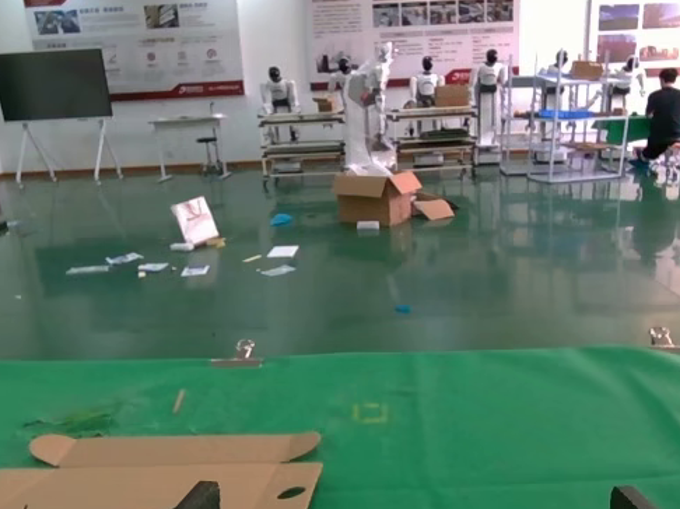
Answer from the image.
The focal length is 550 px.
Question: Judge whether the spot at (434, 102) lies more than 16 m away from the camera.
[1] Yes
[2] No
Answer: 2

Question: How distant is the holed lid near (143, 498) from the spot at (125, 228)?
[1] 2.80 m
[2] 4.92 m
[3] 8.66 m
Answer: 2

Question: Tell me how far into the scene the holed lid near (143, 498) sits, measured from the camera.
[1] 0.26 m
[2] 0.50 m
Answer: 2

Question: What's the range from the camera to the spot at (125, 228)?
[1] 3.43 m
[2] 5.08 m
Answer: 2

Question: How far away does the spot at (500, 287) sit from the point where this was shot?
[1] 2.09 m
[2] 5.47 m
[3] 3.38 m
[4] 8.85 m
Answer: 3

Question: How far from the spot at (557, 197) is the spot at (377, 182)?
[1] 19.40 m
[2] 4.73 m
[3] 2.33 m
[4] 9.58 m
Answer: 3

